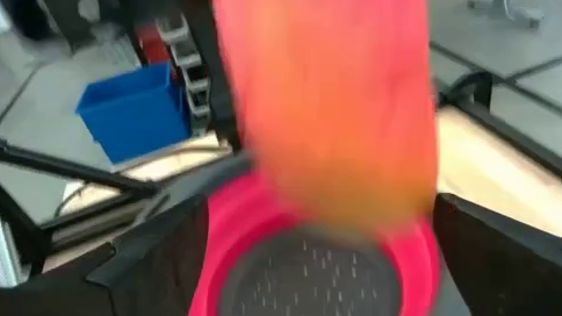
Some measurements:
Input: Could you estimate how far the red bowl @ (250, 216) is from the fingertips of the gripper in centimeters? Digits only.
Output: 20.6
